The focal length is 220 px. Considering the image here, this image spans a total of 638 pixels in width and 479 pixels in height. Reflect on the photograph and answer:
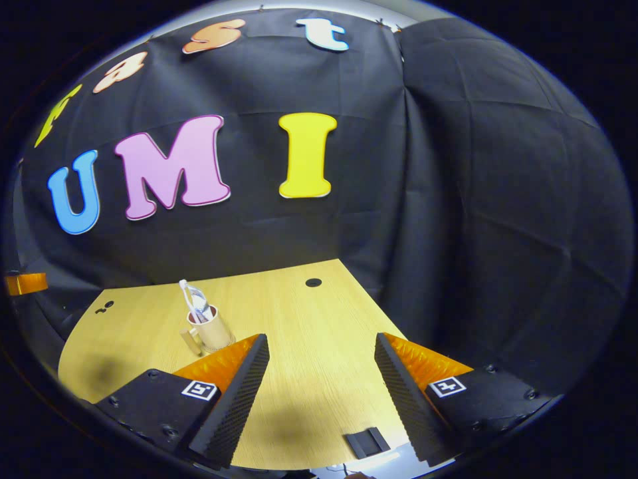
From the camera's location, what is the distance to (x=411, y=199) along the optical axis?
2.184 ft

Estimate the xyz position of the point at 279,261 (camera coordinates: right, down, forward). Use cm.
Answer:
(-14.2, 9.1, 75.9)

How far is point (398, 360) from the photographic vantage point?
100 mm

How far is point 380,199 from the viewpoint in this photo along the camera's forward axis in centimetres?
74.6

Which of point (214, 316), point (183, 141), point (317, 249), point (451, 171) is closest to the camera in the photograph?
point (214, 316)

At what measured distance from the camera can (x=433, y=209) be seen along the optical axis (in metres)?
0.605

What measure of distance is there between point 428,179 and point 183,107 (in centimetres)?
79.7

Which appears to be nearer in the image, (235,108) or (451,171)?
(235,108)

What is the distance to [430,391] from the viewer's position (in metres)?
0.061

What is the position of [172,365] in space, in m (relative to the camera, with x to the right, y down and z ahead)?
(-0.343, 0.329, 0.326)

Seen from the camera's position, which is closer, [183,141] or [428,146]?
[183,141]

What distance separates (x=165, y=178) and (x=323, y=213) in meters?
0.527

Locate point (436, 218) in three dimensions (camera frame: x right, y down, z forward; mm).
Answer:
(369, -77, 603)

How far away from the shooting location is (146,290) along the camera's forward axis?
2.035 feet

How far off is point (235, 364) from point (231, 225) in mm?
603

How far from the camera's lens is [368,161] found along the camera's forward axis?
2.192ft

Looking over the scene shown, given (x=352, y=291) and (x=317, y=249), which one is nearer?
(x=352, y=291)

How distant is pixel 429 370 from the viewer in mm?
83

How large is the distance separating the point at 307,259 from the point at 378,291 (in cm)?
33.7

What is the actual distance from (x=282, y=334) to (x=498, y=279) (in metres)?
0.579

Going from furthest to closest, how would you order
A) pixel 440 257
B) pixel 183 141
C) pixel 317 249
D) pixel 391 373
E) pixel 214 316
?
pixel 317 249, pixel 440 257, pixel 183 141, pixel 214 316, pixel 391 373

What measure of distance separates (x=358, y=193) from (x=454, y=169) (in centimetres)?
33.5

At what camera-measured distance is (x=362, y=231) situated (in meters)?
0.790
